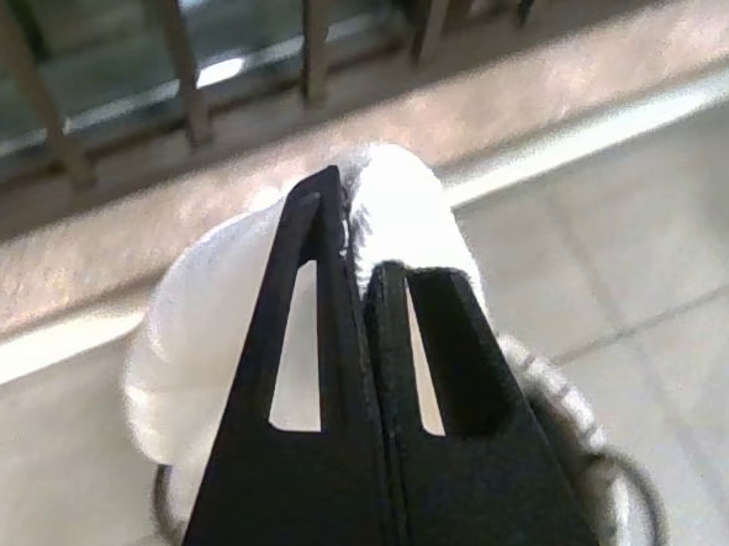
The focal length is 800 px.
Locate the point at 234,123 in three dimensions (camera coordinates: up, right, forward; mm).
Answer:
(159, -139, 842)

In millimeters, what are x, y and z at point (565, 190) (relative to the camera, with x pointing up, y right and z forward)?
(115, 275, 1140)

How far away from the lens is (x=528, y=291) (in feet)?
3.598

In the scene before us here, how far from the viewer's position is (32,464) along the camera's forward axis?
99.6 centimetres

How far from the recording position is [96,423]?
1036 mm

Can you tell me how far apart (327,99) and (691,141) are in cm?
58.9

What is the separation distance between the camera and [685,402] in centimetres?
107.0

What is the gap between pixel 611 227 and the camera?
113.1 cm

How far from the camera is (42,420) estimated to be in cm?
101.1

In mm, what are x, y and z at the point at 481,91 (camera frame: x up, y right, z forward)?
(207, 131, 925)

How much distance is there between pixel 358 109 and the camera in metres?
0.868

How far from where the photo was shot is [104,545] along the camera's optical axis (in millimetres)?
1003

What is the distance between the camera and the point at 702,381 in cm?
108.0
